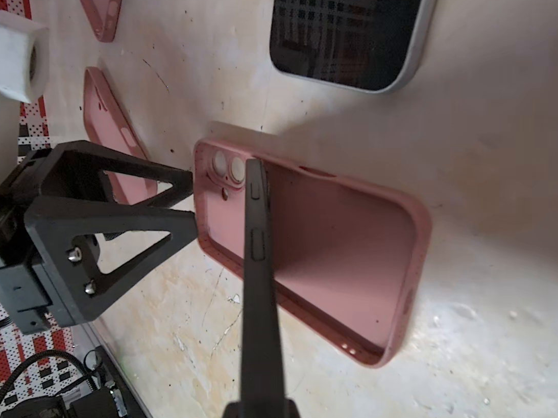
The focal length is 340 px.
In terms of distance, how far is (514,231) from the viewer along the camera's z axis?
112mm

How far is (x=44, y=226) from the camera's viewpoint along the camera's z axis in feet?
0.50

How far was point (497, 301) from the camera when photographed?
0.12m

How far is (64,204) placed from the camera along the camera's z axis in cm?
16.4

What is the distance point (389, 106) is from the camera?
0.445 feet

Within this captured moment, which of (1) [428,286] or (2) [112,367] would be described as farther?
(2) [112,367]

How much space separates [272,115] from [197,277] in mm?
142

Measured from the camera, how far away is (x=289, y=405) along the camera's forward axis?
0.09 meters

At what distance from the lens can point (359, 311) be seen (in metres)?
0.16

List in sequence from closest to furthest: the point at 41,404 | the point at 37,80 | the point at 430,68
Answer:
the point at 430,68, the point at 37,80, the point at 41,404

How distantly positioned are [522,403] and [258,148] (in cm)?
15.2

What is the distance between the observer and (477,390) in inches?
4.97

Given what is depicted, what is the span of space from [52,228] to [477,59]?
181mm

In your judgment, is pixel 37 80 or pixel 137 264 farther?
pixel 137 264

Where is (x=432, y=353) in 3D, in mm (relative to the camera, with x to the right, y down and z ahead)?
(61, 55, 137)

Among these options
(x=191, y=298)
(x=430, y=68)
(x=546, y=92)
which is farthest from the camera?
(x=191, y=298)

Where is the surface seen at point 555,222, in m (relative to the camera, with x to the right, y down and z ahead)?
(0.080, 0.004, 0.105)

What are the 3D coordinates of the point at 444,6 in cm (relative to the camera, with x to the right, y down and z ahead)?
(5.3, -6.0, 11.8)

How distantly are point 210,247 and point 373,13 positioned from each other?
16.3 centimetres

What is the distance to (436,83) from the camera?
0.401ft

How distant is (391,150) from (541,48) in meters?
0.05

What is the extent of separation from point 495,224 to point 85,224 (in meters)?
0.17

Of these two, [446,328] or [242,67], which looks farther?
[242,67]
